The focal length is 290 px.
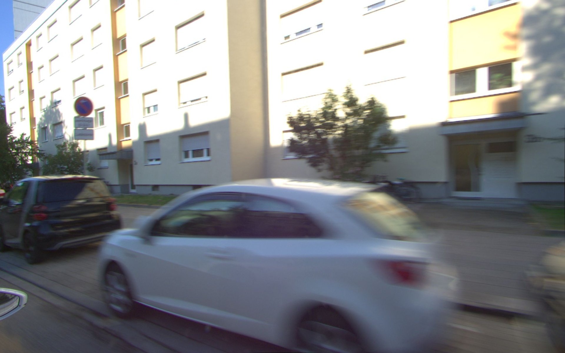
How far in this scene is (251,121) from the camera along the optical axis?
47.0 feet

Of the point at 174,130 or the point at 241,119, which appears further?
the point at 174,130

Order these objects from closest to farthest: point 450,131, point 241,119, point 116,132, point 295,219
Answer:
1. point 295,219
2. point 450,131
3. point 241,119
4. point 116,132

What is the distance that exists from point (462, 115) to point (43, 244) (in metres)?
12.3

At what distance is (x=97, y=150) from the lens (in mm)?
21257

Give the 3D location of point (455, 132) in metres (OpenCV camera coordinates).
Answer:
(5.55, -1.52, 9.29)

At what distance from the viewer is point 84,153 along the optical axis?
19706 millimetres

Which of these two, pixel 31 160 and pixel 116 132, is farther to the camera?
pixel 31 160

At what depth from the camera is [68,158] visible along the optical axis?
1938cm

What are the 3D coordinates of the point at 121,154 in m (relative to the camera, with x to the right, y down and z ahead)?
(-9.81, -1.58, 17.59)

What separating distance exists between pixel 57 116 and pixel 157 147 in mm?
15732

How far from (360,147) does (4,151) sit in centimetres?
2892

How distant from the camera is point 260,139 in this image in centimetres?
1485

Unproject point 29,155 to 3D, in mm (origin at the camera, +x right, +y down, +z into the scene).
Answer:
(-23155, -2336, 26415)

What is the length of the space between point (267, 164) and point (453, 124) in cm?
865

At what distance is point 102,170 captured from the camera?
20.9 meters

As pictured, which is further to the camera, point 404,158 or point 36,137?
point 36,137

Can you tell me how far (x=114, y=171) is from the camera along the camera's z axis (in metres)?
19.8

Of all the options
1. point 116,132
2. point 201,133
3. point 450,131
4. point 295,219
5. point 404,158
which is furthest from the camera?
point 116,132

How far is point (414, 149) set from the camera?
1100 cm

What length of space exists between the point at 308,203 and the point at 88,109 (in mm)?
9225

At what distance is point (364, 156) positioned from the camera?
32.8 ft

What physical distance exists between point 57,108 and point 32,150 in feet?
14.1
